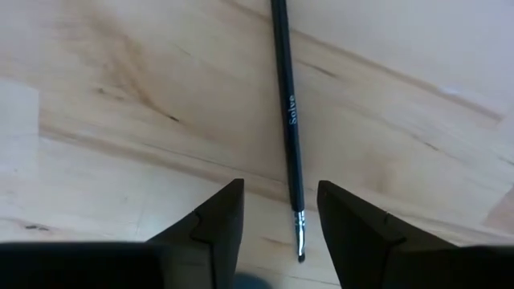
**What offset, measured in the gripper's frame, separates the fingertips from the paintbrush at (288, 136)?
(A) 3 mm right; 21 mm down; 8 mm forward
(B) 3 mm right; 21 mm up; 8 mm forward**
B

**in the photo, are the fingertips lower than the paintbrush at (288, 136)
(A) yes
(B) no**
A

